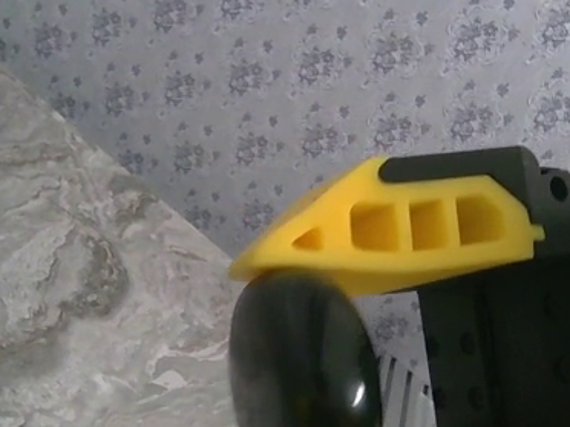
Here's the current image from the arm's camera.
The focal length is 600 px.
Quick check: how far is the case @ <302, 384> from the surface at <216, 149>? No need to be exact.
71 cm.
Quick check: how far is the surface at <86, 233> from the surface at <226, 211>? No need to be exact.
24 cm.
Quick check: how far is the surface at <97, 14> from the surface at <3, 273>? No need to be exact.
40 cm.
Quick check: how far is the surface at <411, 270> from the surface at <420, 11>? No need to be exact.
60 cm.
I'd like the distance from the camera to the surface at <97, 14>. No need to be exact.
77 cm.
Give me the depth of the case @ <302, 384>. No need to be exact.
10 cm.
